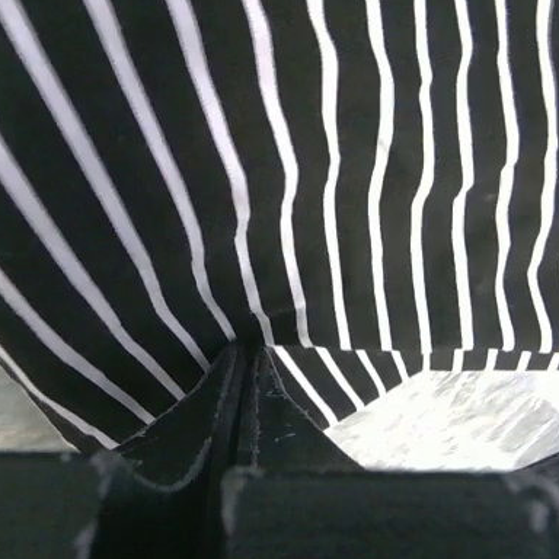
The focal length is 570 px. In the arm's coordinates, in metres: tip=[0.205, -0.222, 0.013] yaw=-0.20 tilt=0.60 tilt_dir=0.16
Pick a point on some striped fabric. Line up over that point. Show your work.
Striped fabric: at (377, 157)
Spot straight below the gripper: (245, 354)
Gap right in the picture ≈ 0.033 m
Gap up in the picture ≈ 0.050 m
Picture right, in the arm's axes = (cos(yaw), sin(yaw)) = (cos(-0.20), sin(-0.20)) = (0.980, -0.199)
Picture up, in the arm's axes = (-sin(yaw), cos(yaw)) = (0.199, 0.980)
Move = gap right × picture right + gap up × picture up = 0.033 × (0.980, -0.199) + 0.050 × (0.199, 0.980) = (0.042, 0.042) m
New position = tip + move = (0.205, -0.222) + (0.042, 0.042) = (0.247, -0.180) m
Length of the move = √(0.042² + 0.042²) = 0.059 m
Lined up to begin with (within 0.02 m)? 0.059 ≥ 0.02, so no
